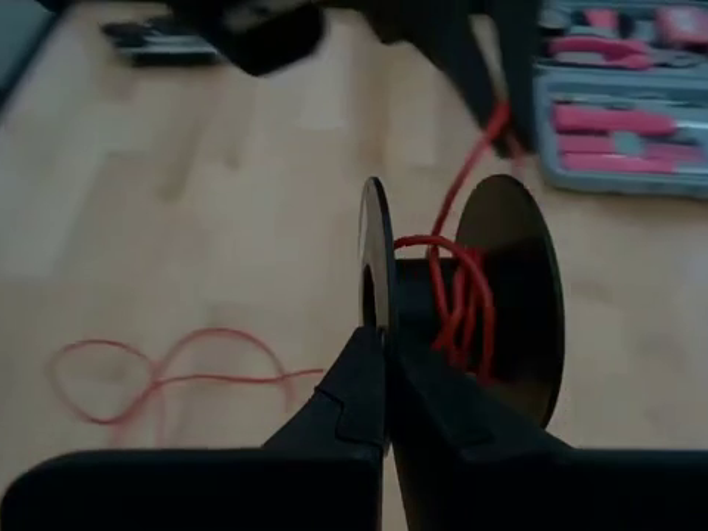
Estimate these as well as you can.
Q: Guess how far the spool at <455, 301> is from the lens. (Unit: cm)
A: Around 13.0 cm.
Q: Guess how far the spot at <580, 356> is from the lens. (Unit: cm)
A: Around 33.7 cm.
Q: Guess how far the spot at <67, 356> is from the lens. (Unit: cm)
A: Around 33.0 cm.
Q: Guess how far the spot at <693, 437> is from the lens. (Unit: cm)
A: Around 31.1 cm.
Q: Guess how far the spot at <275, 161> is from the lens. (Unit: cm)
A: Around 42.3 cm.
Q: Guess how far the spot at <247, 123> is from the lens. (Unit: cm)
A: Around 44.7 cm.
